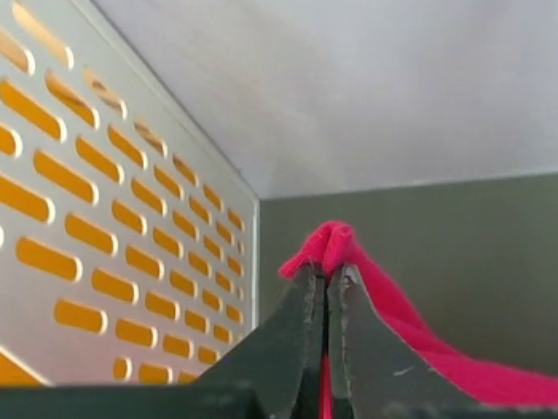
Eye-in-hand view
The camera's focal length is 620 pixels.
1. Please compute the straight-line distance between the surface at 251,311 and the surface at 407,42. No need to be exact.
0.17 m
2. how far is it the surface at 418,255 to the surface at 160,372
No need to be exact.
0.15 m
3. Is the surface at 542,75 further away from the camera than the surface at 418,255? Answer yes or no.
no
